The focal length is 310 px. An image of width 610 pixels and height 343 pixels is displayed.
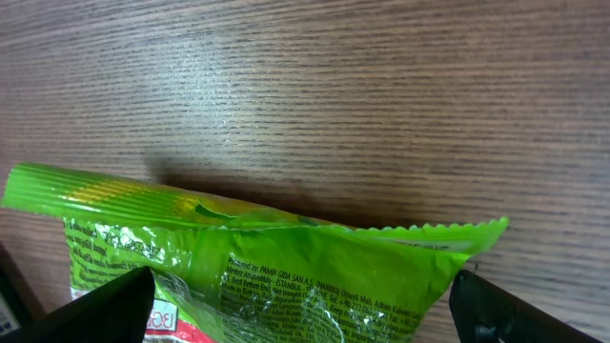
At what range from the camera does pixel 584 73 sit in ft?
0.277

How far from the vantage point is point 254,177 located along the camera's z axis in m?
0.119

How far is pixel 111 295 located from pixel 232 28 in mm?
92

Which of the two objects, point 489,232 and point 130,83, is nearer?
point 489,232

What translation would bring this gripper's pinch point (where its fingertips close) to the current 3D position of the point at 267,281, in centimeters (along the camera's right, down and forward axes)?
(-0.9, -0.4, -0.9)

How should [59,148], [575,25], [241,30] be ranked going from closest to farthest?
[575,25] → [241,30] → [59,148]

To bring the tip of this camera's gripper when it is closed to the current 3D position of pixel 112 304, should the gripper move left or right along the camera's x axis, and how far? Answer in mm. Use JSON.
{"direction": "left", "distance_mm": 46}

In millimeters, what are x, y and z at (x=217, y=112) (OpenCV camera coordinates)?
(-32, -22, 118)

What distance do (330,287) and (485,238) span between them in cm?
5.1

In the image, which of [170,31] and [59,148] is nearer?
[170,31]

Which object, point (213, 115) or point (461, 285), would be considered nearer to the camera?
point (461, 285)

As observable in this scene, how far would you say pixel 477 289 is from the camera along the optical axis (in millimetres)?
81

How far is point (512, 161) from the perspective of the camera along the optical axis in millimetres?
93

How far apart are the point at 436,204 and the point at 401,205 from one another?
0.011 meters

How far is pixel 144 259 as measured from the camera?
9.3cm

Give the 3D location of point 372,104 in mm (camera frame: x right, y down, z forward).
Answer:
(23, -22, 102)

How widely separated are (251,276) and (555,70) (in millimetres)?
103

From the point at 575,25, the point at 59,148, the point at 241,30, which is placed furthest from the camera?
the point at 59,148

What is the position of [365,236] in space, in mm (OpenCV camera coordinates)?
(18, 19, 87)

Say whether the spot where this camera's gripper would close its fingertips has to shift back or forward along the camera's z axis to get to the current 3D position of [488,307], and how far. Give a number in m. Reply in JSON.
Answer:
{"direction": "back", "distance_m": 0.019}

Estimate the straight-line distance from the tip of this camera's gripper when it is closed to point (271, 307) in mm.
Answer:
12

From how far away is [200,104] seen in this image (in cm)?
11.9

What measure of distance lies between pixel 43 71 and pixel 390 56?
151 millimetres

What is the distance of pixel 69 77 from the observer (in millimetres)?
135

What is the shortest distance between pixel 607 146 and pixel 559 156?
0.45 inches

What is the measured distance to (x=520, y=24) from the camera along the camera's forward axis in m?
0.086

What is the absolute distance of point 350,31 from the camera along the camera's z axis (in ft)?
0.327
